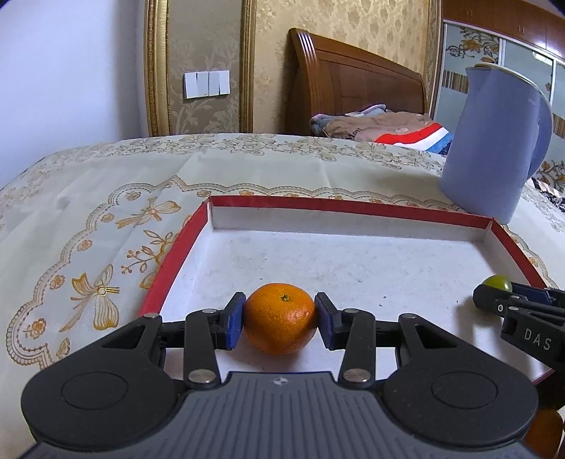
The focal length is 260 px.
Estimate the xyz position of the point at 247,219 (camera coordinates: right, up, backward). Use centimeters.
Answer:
(-3.0, 1.5, -24.0)

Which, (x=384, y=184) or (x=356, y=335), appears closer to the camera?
(x=356, y=335)

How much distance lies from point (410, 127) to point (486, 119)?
1114 mm

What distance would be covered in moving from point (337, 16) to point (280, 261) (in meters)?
1.470

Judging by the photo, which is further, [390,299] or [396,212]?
[396,212]

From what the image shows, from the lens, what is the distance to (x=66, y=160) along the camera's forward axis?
42.4 cm

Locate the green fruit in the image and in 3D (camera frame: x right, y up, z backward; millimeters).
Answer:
(498, 282), at (182, -39, -162)

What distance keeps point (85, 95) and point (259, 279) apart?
0.821 m

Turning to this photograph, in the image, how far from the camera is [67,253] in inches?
7.99

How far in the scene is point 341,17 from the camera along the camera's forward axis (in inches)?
41.04

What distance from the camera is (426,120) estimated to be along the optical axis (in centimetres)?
150.1

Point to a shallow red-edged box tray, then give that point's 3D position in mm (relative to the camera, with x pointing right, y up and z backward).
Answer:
(268, 204), at (-10, 28, -235)

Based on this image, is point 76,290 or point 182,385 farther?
point 76,290

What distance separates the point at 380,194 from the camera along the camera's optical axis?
13.18 inches

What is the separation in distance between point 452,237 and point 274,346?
0.237m

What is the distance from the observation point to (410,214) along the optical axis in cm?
24.0

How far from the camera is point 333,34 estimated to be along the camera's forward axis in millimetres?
1072

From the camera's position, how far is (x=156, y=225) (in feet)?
0.798

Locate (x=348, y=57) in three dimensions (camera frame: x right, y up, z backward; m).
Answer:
(0.363, 0.946, -1.137)

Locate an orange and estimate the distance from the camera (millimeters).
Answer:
[281,323], 122 millimeters
